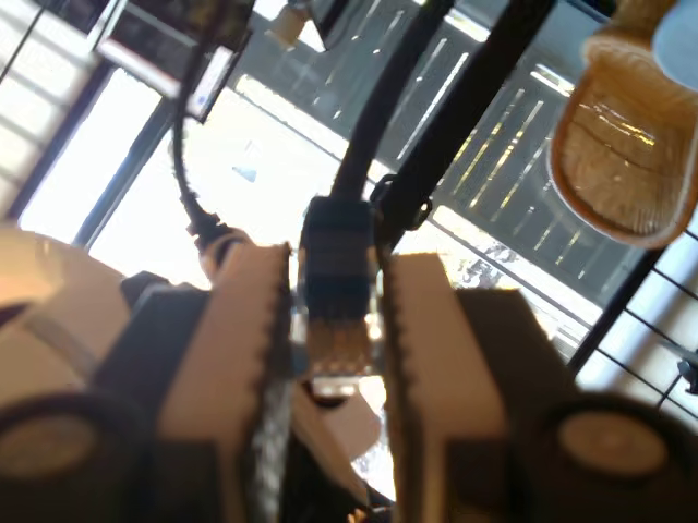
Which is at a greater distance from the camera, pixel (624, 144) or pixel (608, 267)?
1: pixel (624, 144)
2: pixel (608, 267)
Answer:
2
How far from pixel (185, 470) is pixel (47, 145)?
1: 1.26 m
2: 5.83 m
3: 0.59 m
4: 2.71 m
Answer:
4
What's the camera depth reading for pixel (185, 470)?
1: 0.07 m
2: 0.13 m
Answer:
1
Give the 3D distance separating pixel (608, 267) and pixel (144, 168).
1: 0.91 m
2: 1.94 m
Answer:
2
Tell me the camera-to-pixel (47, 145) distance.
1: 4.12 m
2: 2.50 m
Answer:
2
